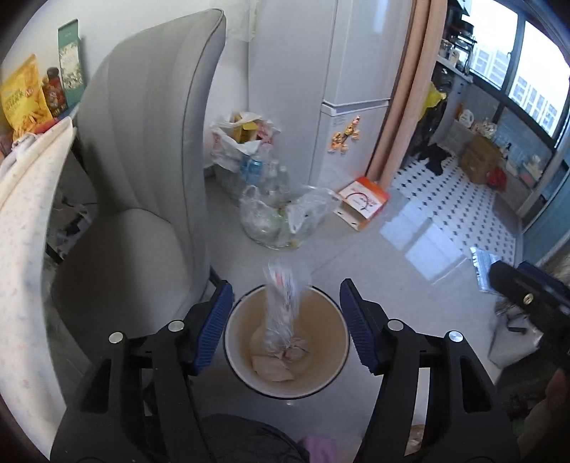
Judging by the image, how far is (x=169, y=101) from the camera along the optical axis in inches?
8.59

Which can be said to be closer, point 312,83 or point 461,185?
point 312,83

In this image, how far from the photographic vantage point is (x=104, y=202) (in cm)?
47.8

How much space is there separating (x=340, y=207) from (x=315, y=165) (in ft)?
1.04

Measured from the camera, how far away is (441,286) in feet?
2.97

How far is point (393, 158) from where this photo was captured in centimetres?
100.7

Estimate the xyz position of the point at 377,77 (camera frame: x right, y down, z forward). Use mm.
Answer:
(369, -602, 667)

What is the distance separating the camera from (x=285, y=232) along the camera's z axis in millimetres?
910

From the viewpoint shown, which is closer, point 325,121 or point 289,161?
point 325,121

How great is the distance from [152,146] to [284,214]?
1.958ft

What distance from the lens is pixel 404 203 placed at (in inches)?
49.43

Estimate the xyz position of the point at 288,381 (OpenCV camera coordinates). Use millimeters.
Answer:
(11, 413, 485)

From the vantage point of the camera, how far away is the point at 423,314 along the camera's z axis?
81.9 cm

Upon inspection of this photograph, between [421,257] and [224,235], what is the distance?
102.6 centimetres

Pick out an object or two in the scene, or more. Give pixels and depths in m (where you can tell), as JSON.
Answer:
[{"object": "round cream waste bin", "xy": [287, 342]}, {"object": "grey upholstered chair", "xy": [142, 177], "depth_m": 0.442}, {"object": "white fridge", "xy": [321, 89], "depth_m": 0.642}, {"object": "crumpled paper scraps", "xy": [274, 367]}, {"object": "clear plastic wrapper", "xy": [283, 306]}]

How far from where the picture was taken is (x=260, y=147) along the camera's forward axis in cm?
89.5

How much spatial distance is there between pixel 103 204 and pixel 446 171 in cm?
238.9

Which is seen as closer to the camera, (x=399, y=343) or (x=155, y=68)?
(x=399, y=343)
